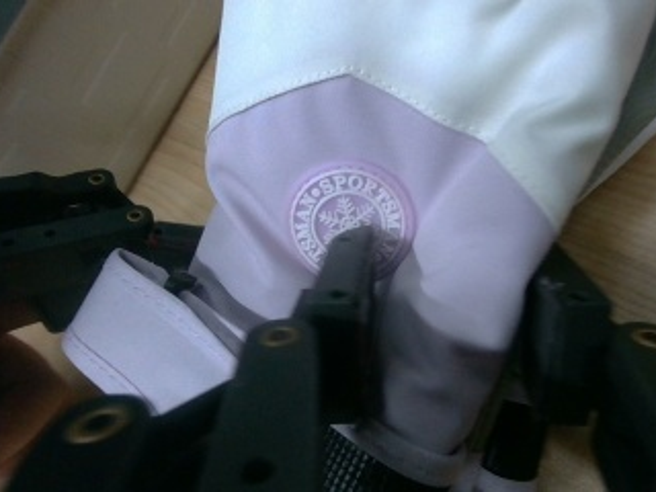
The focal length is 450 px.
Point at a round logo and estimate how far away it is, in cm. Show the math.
Location: (351, 197)
Edge pixels: (292, 221), (411, 221)
Size in the image = 411 - 292 = 119 px
True size ≈ 2.7 cm
Distance = focal length * true size / size in the image = 450 * 2.7 / 119 = 10.2 cm
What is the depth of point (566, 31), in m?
0.08
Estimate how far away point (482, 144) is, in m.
0.08
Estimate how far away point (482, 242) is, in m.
0.08
